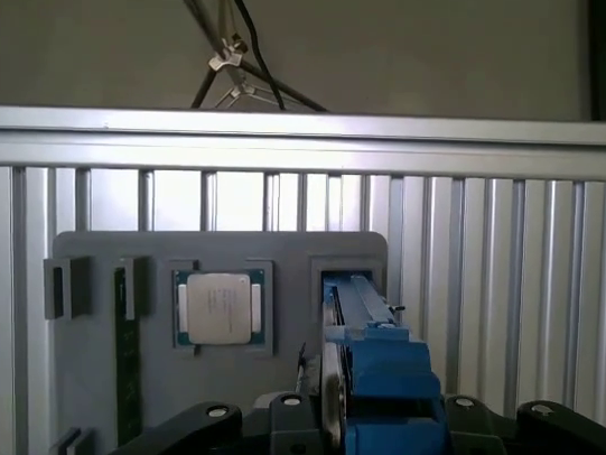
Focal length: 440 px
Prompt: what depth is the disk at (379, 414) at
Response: 0.099 meters

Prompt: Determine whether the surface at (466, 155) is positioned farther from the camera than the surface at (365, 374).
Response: yes

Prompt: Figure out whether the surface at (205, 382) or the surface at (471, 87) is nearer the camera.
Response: the surface at (205, 382)

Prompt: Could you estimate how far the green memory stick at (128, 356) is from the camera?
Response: 0.263 meters

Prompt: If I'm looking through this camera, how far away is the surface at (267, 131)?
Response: 0.280 meters

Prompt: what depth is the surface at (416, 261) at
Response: 0.281 meters

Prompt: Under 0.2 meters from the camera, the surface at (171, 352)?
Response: no

